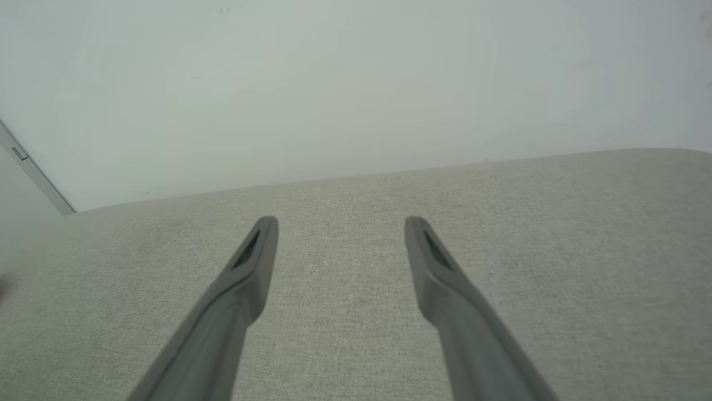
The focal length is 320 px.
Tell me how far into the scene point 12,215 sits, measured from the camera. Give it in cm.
67.1 cm

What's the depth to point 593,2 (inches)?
17.8 in

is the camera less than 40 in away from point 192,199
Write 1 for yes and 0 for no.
1

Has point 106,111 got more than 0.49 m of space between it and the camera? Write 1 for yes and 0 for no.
1

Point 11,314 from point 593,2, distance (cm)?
86.1 cm

